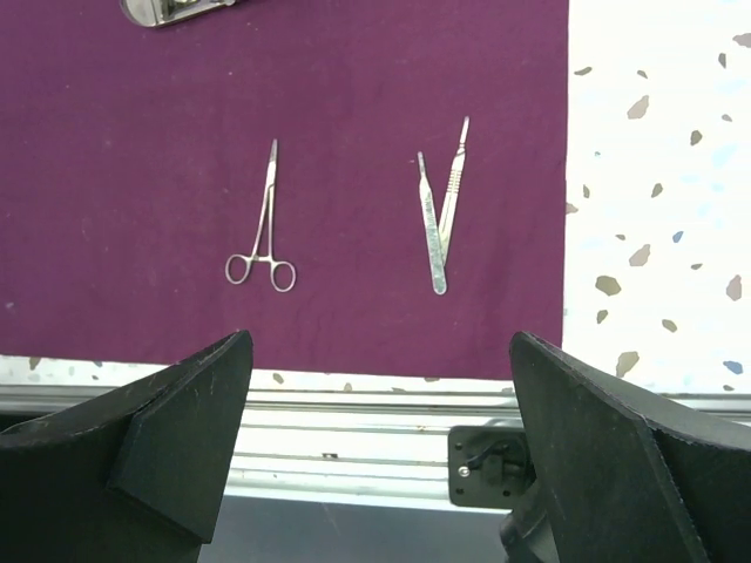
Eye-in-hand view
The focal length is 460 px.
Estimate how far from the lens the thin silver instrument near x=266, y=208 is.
43.4 centimeters

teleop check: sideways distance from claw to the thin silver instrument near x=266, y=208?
left by 11.0 centimeters

